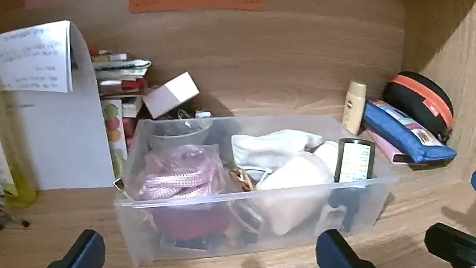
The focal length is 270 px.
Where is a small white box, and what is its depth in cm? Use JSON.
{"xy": [171, 94], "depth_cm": 34.8}
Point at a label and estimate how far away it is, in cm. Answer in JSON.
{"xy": [356, 161], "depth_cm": 23.6}
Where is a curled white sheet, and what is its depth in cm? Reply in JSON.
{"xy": [57, 136], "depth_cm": 29.5}
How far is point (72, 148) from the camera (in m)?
0.30
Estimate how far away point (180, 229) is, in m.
0.21
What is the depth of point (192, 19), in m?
0.37
